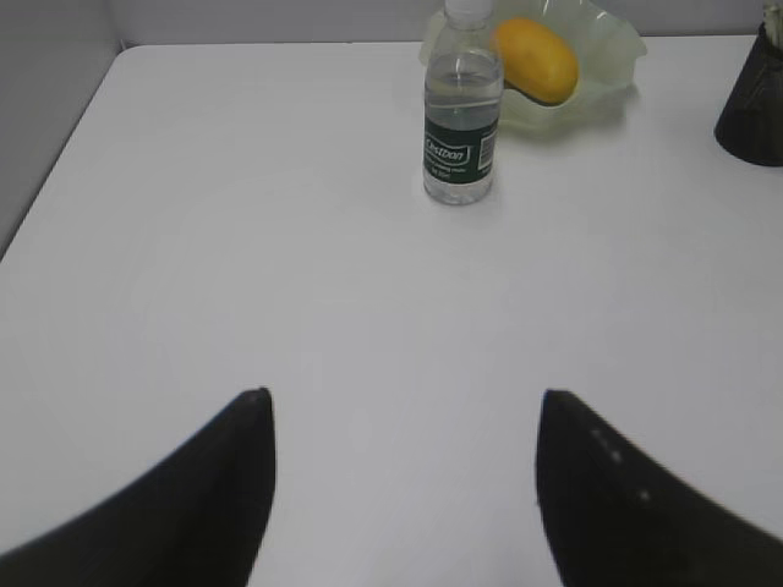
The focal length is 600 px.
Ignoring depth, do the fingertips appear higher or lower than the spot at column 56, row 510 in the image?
higher
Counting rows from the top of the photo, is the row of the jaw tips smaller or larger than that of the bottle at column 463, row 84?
larger
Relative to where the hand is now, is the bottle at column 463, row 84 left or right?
right
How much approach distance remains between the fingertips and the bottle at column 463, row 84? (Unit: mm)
roughly 354 mm
